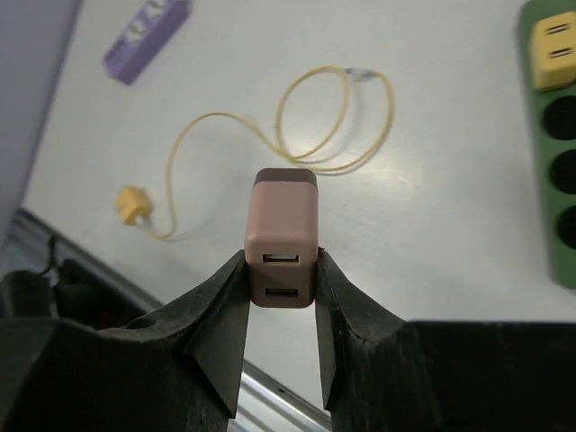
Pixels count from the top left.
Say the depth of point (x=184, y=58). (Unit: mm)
523

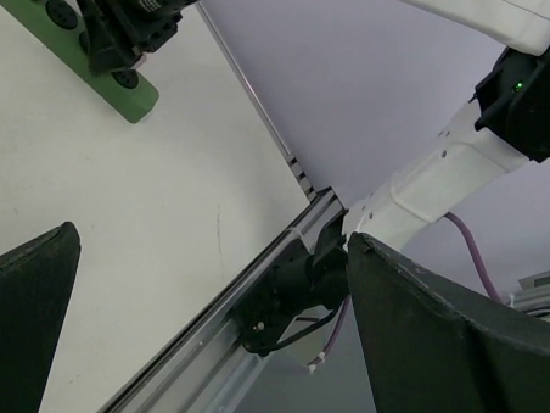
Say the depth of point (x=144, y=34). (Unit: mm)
424

